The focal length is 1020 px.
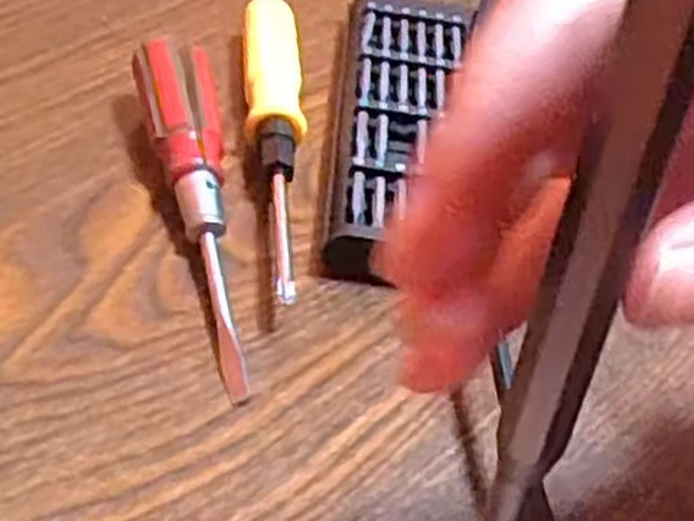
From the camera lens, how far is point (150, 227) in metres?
0.31

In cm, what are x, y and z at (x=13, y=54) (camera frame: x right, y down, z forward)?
(-12.1, -7.5, 37.1)

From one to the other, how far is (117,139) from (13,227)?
0.05m

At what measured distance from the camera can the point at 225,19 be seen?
41.3 centimetres

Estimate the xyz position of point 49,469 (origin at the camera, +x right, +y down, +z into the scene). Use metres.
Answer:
(-0.071, 0.050, 0.246)

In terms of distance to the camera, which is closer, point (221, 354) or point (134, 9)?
point (221, 354)

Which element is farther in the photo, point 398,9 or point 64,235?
point 398,9

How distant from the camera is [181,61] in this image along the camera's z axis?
338 mm

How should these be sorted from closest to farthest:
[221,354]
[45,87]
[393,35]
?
[221,354] → [45,87] → [393,35]

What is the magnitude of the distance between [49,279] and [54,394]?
0.04m

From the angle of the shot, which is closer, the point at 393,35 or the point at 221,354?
the point at 221,354

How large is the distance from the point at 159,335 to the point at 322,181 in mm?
86

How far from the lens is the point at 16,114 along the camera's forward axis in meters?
0.35

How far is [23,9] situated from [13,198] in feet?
0.37

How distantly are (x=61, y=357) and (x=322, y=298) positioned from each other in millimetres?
77

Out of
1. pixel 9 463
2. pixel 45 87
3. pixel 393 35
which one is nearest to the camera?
pixel 9 463

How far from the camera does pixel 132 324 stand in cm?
28.4

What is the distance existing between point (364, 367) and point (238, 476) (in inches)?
2.03

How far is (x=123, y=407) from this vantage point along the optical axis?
0.26 metres

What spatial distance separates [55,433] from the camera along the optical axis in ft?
0.83

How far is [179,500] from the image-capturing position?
0.800 feet

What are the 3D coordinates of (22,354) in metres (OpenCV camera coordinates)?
(-0.086, 0.025, 0.271)

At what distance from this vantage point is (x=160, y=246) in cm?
30.9
